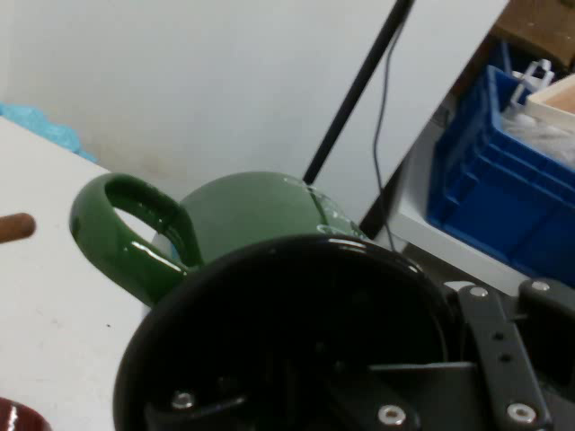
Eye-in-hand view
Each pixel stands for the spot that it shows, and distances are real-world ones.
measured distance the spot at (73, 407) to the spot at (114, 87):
71.5 centimetres
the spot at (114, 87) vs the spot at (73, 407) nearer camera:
The spot at (73, 407)
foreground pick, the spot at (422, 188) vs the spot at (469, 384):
The spot at (469, 384)
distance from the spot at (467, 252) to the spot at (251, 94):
49.9 centimetres
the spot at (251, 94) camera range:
98.8 centimetres
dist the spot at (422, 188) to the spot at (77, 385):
83.1 centimetres
